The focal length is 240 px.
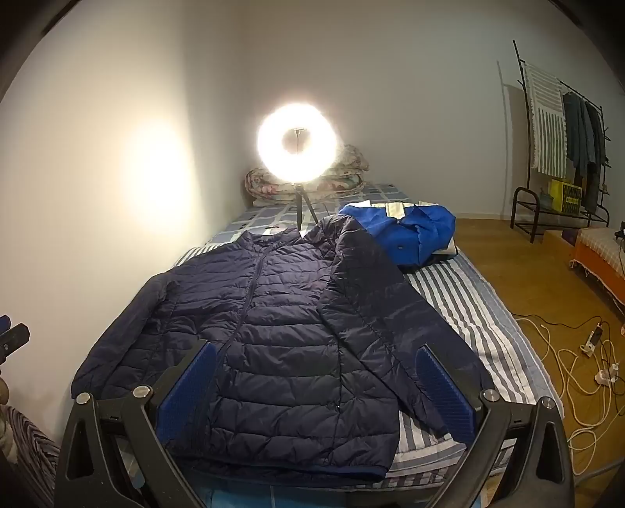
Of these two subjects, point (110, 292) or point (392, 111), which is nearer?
point (110, 292)

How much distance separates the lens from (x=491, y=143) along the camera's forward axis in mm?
1462

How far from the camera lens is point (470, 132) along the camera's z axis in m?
1.452

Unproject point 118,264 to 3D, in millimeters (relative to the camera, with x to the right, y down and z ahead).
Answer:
(-566, -19, 528)

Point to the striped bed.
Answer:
(489, 323)

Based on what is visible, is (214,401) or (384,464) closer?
(384,464)

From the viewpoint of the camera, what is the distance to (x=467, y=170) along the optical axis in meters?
1.634

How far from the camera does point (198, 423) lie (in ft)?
0.817

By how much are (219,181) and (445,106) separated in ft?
5.948

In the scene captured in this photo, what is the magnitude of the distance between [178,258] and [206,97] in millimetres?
944

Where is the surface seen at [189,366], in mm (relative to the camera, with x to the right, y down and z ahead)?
(-50, 38, 82)

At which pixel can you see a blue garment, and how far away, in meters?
(410, 231), 0.561 meters

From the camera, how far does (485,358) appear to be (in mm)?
316

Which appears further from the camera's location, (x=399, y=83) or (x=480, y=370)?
(x=399, y=83)

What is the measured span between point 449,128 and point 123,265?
224.4 cm

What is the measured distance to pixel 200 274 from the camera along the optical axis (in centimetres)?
54.8

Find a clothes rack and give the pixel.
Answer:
(527, 130)

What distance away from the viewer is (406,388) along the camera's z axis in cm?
28.2

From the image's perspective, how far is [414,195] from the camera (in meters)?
1.804

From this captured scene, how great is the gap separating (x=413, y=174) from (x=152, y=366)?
2.008m
